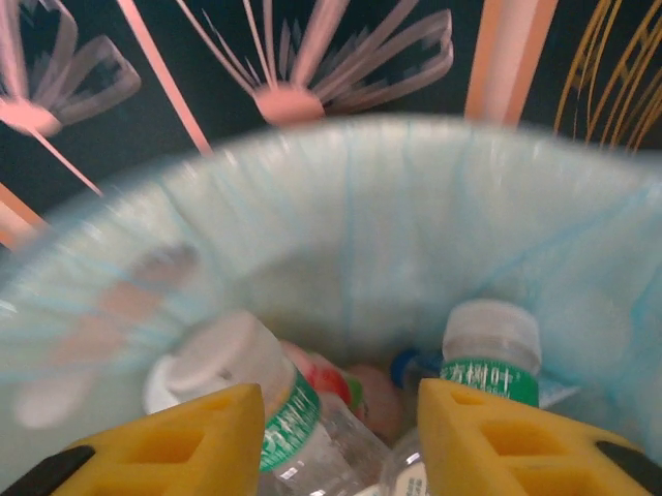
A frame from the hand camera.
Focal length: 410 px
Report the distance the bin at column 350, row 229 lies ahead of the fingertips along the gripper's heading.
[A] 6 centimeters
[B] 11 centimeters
B
